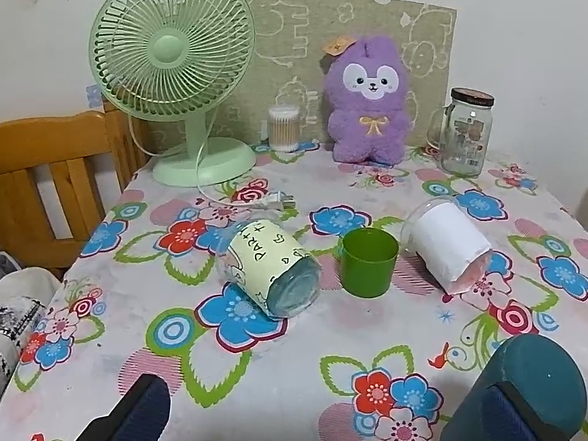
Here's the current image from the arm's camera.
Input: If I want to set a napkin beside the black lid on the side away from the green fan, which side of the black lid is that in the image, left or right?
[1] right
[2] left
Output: 1
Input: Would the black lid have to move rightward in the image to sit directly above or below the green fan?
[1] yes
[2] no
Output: 2
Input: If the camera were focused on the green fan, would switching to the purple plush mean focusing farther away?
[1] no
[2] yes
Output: 2
